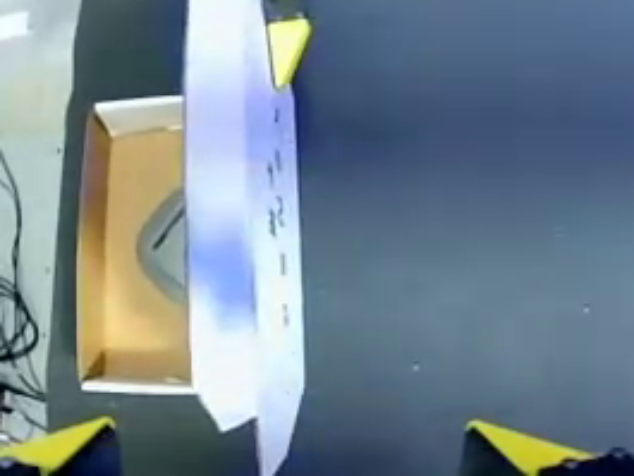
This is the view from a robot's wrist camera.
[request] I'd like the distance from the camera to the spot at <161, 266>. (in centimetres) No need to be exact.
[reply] 34cm
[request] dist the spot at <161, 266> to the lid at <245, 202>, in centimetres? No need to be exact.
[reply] 18cm
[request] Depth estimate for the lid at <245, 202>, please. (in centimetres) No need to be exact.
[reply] 18cm
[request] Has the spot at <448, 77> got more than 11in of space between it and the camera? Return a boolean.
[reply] True
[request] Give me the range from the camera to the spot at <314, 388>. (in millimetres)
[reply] 338mm
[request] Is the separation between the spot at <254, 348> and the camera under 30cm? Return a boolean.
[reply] True
